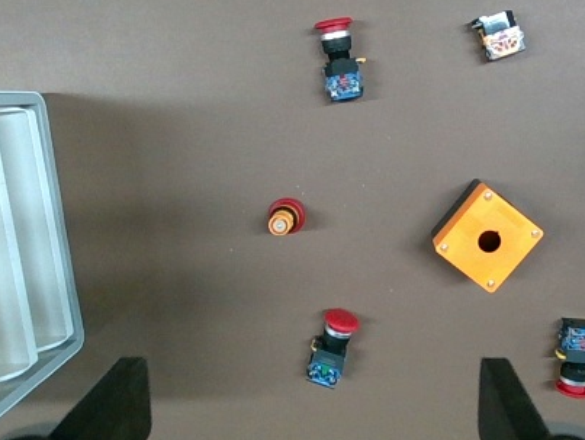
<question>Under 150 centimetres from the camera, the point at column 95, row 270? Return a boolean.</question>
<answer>True</answer>
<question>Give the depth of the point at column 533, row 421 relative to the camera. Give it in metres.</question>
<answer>Around 0.116 metres</answer>
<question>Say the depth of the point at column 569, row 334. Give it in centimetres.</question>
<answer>Around 55.9 centimetres</answer>
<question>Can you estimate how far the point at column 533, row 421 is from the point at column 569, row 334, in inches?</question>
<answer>Around 20.0 inches</answer>
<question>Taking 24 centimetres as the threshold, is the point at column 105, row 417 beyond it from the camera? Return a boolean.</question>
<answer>False</answer>
